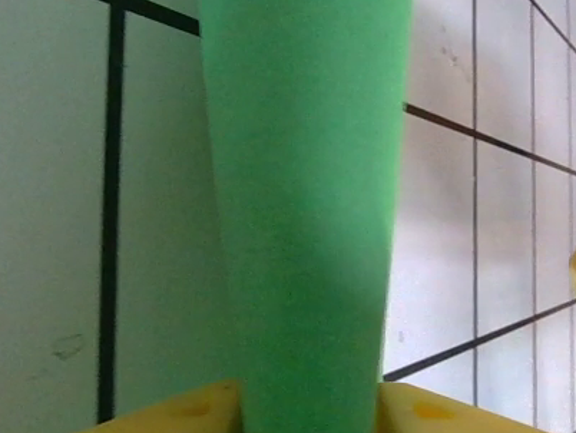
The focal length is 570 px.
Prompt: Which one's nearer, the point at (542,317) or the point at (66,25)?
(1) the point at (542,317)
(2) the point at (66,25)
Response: 2

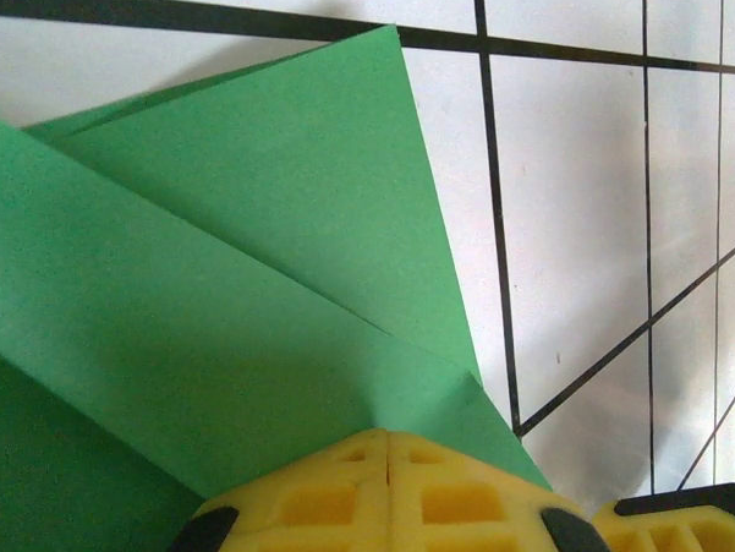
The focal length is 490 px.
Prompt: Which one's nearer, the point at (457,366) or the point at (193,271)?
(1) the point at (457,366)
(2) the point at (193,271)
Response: 2

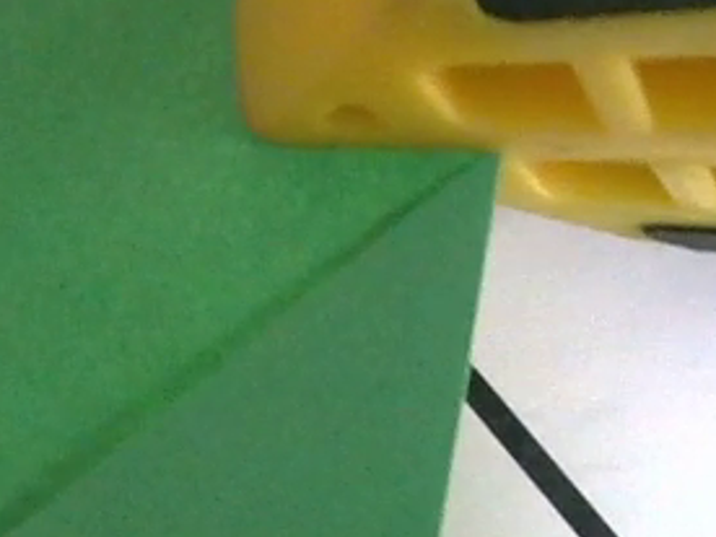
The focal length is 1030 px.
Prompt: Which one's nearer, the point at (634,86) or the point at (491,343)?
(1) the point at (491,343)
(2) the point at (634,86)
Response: 2

